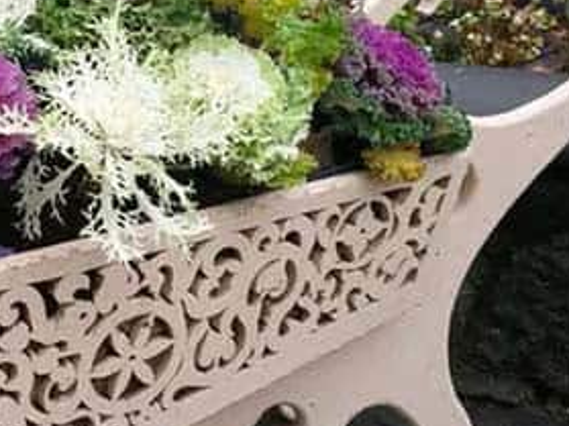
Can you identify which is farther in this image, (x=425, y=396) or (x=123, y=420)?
(x=425, y=396)

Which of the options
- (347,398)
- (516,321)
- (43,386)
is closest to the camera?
(43,386)

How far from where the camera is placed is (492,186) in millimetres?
2216

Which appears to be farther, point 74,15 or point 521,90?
point 521,90

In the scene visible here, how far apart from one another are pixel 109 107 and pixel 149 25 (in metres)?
0.28

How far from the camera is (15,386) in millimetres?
1665

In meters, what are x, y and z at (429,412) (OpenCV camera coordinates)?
(0.24, 0.33, 2.32)

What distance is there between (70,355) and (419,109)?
0.63 m

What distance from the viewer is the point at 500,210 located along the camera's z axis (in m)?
2.24

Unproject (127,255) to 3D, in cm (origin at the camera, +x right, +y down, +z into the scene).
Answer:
(-19, 5, 161)

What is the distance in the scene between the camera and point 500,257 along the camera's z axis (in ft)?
9.48

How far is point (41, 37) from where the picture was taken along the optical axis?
1.82 meters

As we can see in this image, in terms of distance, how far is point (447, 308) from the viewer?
226 centimetres

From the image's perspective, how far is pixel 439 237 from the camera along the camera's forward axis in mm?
2169

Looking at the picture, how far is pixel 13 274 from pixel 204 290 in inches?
11.9

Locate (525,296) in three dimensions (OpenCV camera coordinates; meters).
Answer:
(0.49, 0.17, 2.90)

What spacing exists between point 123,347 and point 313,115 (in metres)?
0.45

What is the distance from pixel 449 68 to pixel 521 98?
0.85ft

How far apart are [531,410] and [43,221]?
157cm

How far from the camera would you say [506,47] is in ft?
11.5

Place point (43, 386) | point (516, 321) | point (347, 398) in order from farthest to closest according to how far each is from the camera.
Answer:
1. point (516, 321)
2. point (347, 398)
3. point (43, 386)

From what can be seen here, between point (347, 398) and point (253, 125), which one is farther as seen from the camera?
point (347, 398)

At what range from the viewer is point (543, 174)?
276 centimetres
